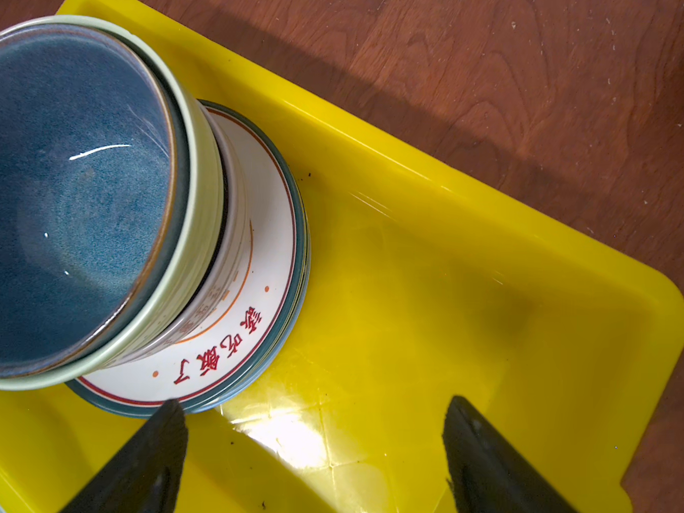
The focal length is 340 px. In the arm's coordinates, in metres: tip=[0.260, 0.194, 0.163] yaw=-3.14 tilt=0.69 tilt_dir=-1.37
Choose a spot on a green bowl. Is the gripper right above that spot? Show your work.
Green bowl: at (200, 220)
Going straight down, the gripper lands at: (344, 344)
Error right in the image ≈ -0.051 m
Error up in the image ≈ 0.060 m
Image right, in the arm's axes = (cos(yaw), sin(yaw)) = (cos(-3.14), sin(-3.14)) = (-1.000, -0.002)
Image up, in the arm's axes = (-sin(yaw), cos(yaw)) = (0.002, -1.000)
Move = error right × image right + error up × image up = -0.051 × (-1.000, -0.002) + 0.060 × (0.002, -1.000) = (0.051, -0.060) m
Goal = tip + move = (0.260, 0.194) + (0.051, -0.060) = (0.311, 0.134) m
Length of the move = √(0.051² + (-0.060)²) = 0.079 m
Lined up (within 0.02 m)? 0.079 ≥ 0.02, so no
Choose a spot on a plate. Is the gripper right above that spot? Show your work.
Plate: at (263, 294)
Going straight down, the gripper lands at: (344, 344)
Error right in the image ≈ -0.050 m
Error up in the image ≈ 0.033 m
Image right, in the arm's axes = (cos(yaw), sin(yaw)) = (cos(-3.14), sin(-3.14)) = (-1.000, -0.002)
Image up, in the arm's axes = (-sin(yaw), cos(yaw)) = (0.002, -1.000)
Move = error right × image right + error up × image up = -0.050 × (-1.000, -0.002) + 0.033 × (0.002, -1.000) = (0.050, -0.033) m
Goal = tip + move = (0.260, 0.194) + (0.050, -0.033) = (0.310, 0.161) m
Length of the move = √(0.050² + (-0.033)²) = 0.060 m
Lined up (within 0.02 m)? 0.060 ≥ 0.02, so no
